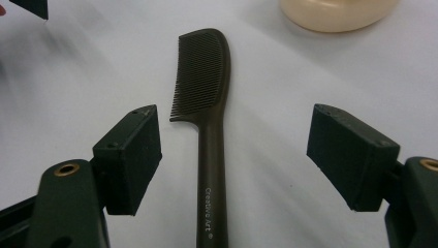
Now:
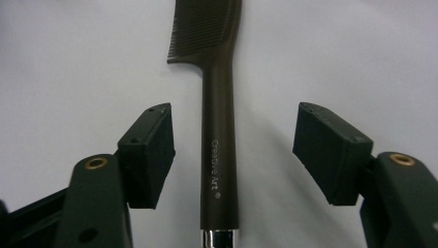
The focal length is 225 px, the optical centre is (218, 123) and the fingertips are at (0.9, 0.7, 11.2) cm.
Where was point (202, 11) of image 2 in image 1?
[199, 78]
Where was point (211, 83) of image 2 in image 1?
[205, 139]
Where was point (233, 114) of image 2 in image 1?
[224, 164]
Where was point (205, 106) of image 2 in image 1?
[200, 158]
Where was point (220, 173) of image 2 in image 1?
[212, 216]
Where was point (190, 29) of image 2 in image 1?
[189, 93]
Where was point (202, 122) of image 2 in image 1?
[198, 172]
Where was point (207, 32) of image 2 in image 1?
[202, 96]
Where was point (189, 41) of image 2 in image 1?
[188, 103]
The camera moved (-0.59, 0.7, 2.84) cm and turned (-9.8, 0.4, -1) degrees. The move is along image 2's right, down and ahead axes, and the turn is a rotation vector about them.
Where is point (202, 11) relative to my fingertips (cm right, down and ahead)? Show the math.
In image 1: (199, 78)
Lens distortion: small
Corrected for the turn = (199, 78) rotated by (9.8, -0.4, 1) degrees = (198, 36)
Parallax in y = 36 − 11 = 25 px
Pixels from centre = 36 − 123 = -87 px
Depth = (focal length × move down − pixels from centre × move ahead) ÷ parallax = (225 × 0.7 − (-87) × 2.84) ÷ 25 = (157.5 − (-247.08)) ÷ 25 = 404.58 ÷ 25 = 16.2 cm
Right of the camera = (x − centre x) × depth ÷ focal length = (202 − 218) × 16.2 ÷ 225 = -1.2 cm
Down from the camera = (y − centre y) × depth ÷ focal length = (11 − 123) × 16.2 ÷ 225 = -8.1 cm
Offset = (right, down, depth) − fingertips = (-1.2, -8.1, 16.2) − (0.9, 0.7, 11.2) = (-2.1, -8.8, 5.0) cm
Between the fingers? no
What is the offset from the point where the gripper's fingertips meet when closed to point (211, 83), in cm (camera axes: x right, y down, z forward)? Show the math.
In image 1: (205, 139)
Lens distortion: small
Corrected for the turn = (205, 139) rotated by (9.8, -0.4, 1) degrees = (203, 100)
Parallax in y = 100 − 83 = 17 px
Pixels from centre = 100 − 123 = -23 px
Depth = (focal length × move down − pixels from centre × move ahead) ÷ parallax = (225 × 0.7 − (-23) × 2.84) ÷ 17 = (157.5 − (-65.32)) ÷ 17 = 222.82 ÷ 17 = 13.1 cm
Right of the camera = (x − centre x) × depth ÷ focal length = (211 − 218) × 13.1 ÷ 225 = -0.4 cm
Down from the camera = (y − centre y) × depth ÷ focal length = (83 − 123) × 13.1 ÷ 225 = -2.3 cm
Offset = (right, down, depth) − fingertips = (-0.4, -2.3, 13.1) − (0.9, 0.7, 11.2) = (-1.3, -3.0, 1.9) cm
Between the fingers? no
